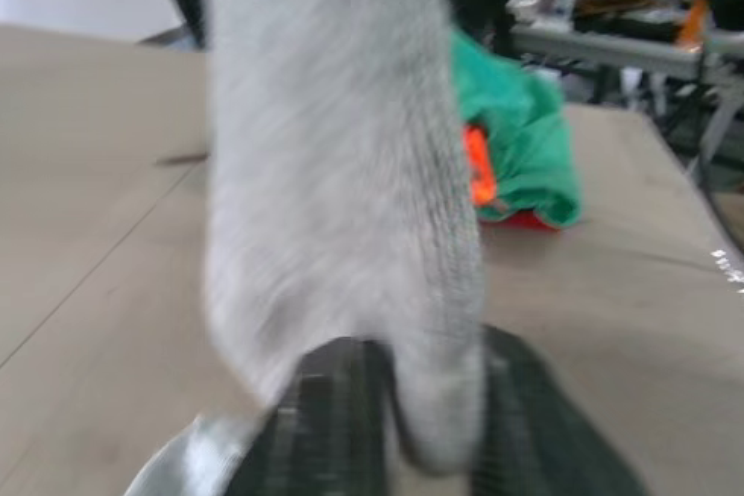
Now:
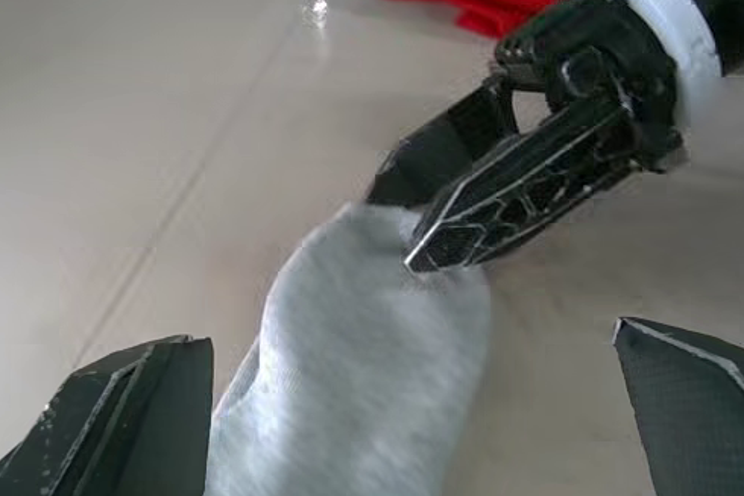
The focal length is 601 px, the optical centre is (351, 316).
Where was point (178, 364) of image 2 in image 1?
on the gripper
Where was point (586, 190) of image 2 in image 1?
hidden
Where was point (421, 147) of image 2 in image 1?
hidden
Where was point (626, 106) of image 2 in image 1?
hidden
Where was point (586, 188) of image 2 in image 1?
hidden
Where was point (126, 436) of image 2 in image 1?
on the gripper
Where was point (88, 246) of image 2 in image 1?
out of view
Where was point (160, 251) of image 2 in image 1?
out of view
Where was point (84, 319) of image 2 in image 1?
out of view
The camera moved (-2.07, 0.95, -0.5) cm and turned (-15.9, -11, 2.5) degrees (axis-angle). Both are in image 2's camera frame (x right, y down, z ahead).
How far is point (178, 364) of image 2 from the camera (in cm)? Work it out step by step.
In image 1: it moves with the camera, so can't triangulate
Depth by eye ≈ 8.3 cm
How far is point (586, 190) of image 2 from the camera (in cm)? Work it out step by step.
In image 1: hidden, so can't triangulate
Depth by eye ≈ 18.9 cm
